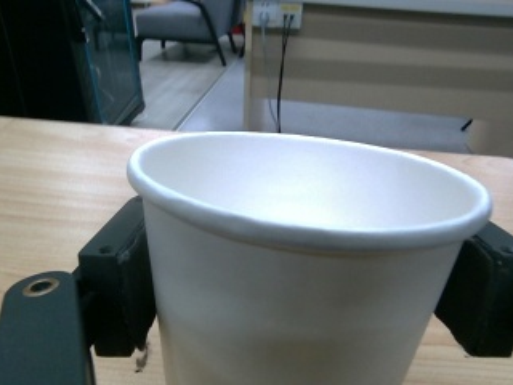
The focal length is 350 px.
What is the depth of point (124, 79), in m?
1.739
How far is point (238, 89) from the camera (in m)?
2.538
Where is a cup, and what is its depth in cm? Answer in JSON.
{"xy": [276, 271], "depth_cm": 5.4}
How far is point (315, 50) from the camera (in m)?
1.266
